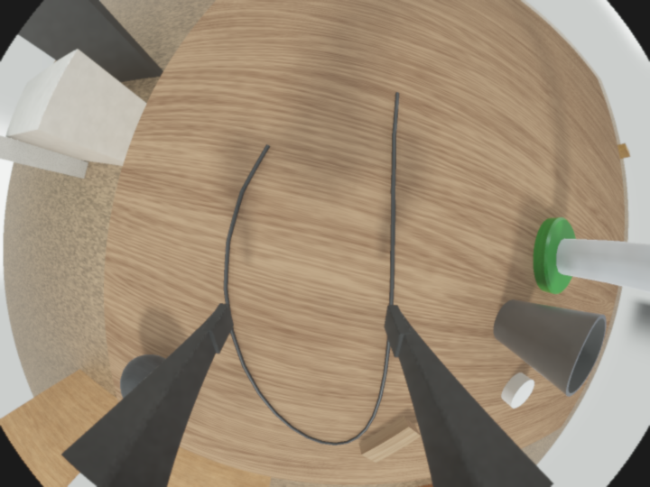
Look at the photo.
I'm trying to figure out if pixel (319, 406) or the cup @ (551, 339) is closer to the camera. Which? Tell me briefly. Measured from the camera, the closer of pixel (319, 406) and the cup @ (551, 339) is the cup @ (551, 339).
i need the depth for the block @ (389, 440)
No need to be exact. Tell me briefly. Along the camera's viewing axis, the block @ (389, 440) is 163mm out.
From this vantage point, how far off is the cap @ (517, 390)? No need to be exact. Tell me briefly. From the lens, the cap @ (517, 390) is about 166mm away.
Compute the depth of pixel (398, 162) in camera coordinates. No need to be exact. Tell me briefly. The z-distance from the camera to pixel (398, 162) is 172mm.
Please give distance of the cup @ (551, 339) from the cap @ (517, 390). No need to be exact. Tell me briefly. The direct distance between the cup @ (551, 339) and the cap @ (517, 390) works out to 132mm.
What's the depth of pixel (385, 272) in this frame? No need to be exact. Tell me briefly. Pixel (385, 272) lies at roughly 174mm from the camera.
